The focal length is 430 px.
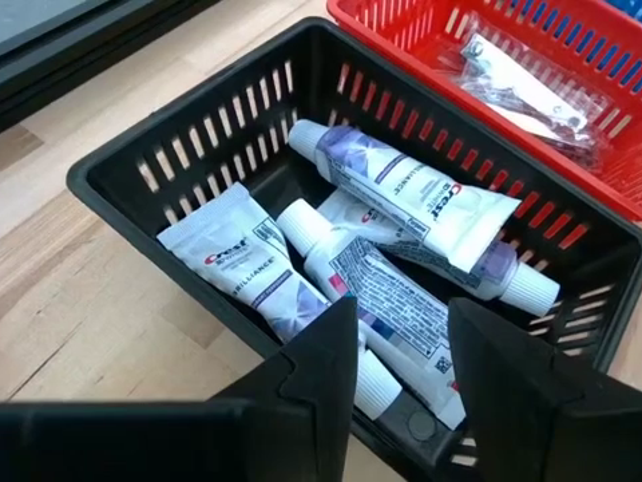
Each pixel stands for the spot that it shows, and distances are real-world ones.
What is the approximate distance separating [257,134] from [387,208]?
0.060m

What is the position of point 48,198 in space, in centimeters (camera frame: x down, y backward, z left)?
(-1.7, -18.5, 10.9)

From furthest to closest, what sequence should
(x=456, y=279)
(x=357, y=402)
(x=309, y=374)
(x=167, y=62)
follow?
(x=167, y=62), (x=456, y=279), (x=357, y=402), (x=309, y=374)

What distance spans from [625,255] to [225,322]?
5.26 inches

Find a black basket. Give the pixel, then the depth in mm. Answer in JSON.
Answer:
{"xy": [135, 181], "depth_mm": 142}

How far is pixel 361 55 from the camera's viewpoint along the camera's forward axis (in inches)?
6.49

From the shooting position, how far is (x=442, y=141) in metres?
0.166

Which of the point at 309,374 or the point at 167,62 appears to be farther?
the point at 167,62

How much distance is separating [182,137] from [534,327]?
14.6 cm

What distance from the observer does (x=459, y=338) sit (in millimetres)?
92

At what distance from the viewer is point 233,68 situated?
0.505 ft

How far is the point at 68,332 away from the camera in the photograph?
6.35 inches

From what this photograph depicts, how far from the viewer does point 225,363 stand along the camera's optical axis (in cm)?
16.0

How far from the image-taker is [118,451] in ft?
0.121

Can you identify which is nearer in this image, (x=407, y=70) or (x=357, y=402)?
(x=357, y=402)

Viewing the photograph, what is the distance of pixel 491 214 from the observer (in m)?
0.149

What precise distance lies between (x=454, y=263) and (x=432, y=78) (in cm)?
6.9

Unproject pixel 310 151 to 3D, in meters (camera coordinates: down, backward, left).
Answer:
(-0.037, -0.183, 0.004)
